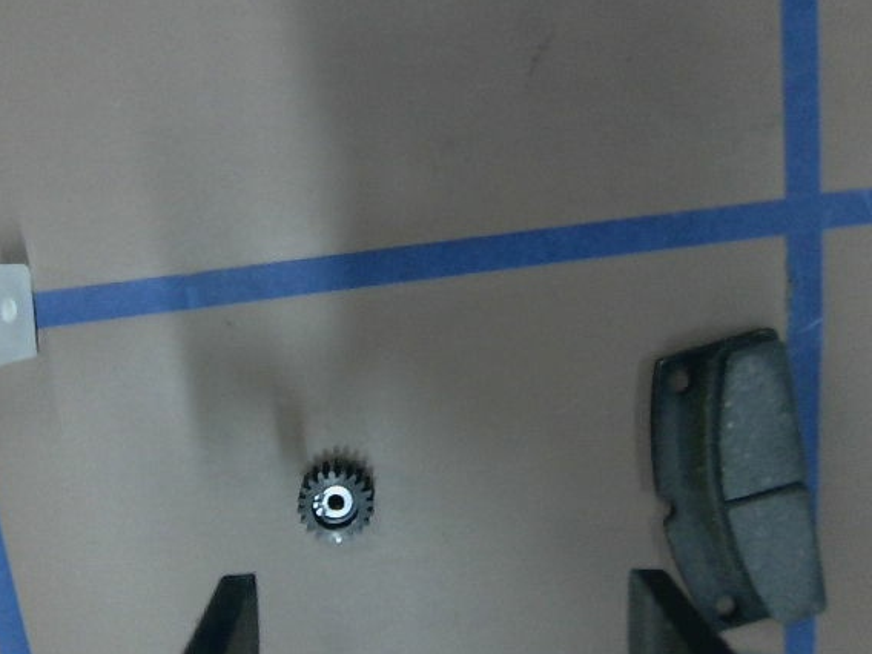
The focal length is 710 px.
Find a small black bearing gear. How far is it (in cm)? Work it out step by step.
Position in the image: (338, 487)
Edges: (318, 536), (358, 456)
Size in the image = √((358 − 318)² + (536 − 456)²) = 89 px
Physical size ≈ 2.5 cm
Depth = focal length × physical size ÷ size in the image = 710 × 2.5 ÷ 89 = 19.9 cm
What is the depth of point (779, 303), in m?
0.20
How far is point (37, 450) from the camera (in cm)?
20.4
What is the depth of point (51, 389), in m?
0.20
